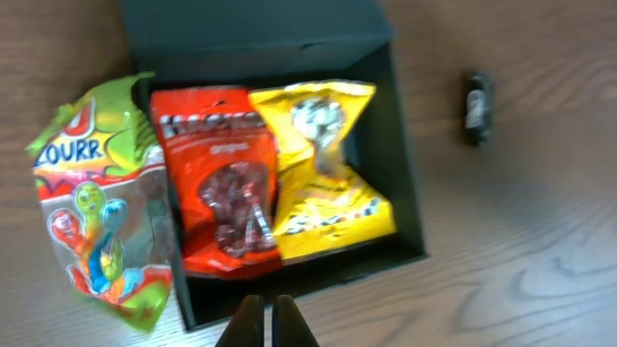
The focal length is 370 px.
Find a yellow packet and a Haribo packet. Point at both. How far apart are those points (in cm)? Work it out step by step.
Yellow packet: pixel (332, 211), depth ≈ 29.7 cm
Haribo packet: pixel (98, 167), depth ≈ 21.6 cm
Offset in the image plane ≈ 15.6 cm
Depth offset = 29.7 − 21.6 = 8.1 cm
Straight-line distance = √(offset in the image plane² + depth offset²) = √(15.6² + 8.1²) = 17.6 cm
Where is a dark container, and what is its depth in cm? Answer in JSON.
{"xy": [275, 33], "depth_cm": 26.0}
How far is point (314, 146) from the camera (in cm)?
31.2
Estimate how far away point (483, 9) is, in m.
0.421
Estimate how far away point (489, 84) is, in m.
0.397
